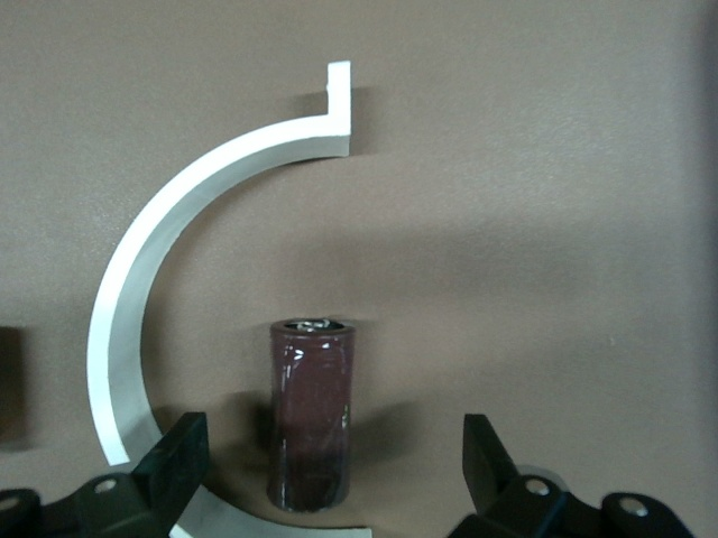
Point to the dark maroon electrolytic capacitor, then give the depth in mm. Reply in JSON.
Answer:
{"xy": [313, 415], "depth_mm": 143}

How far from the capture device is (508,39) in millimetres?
166

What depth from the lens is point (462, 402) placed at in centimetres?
17.4

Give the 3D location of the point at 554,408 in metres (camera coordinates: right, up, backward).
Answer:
(0.079, -0.055, -0.178)

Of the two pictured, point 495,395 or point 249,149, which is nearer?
point 249,149

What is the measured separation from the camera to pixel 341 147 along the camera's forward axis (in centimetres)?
15.1

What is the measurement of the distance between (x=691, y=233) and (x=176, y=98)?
21.0cm

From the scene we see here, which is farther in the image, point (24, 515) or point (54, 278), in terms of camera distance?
point (54, 278)

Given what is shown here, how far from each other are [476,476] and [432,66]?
14.5 cm

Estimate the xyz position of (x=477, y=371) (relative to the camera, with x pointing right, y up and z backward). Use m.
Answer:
(0.046, -0.039, -0.174)

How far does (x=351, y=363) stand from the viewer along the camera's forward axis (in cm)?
15.0

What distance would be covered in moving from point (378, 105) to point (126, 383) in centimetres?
13.5

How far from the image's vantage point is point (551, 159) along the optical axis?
6.71 inches

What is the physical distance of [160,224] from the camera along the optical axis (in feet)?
0.457

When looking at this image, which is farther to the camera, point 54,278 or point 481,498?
point 54,278

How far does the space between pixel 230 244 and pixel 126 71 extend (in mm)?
73

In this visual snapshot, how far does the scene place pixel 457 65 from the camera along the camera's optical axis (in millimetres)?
165

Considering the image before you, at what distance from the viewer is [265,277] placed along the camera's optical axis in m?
0.164
